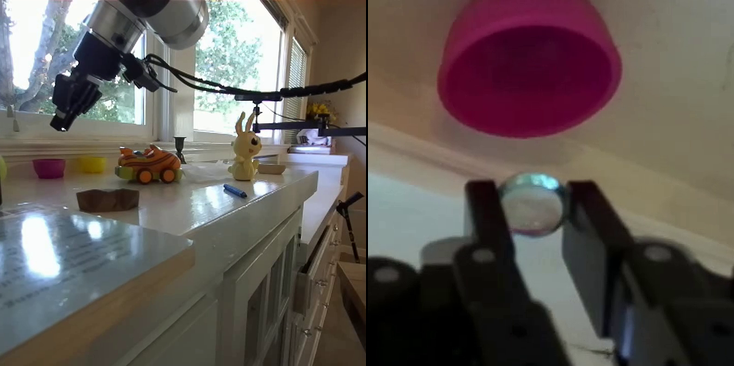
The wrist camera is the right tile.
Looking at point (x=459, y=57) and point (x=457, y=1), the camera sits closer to point (x=459, y=57).
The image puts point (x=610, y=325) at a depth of 5.7 in.
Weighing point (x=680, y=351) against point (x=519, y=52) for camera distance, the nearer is point (x=680, y=351).
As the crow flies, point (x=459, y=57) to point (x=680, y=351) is 4.9 in.
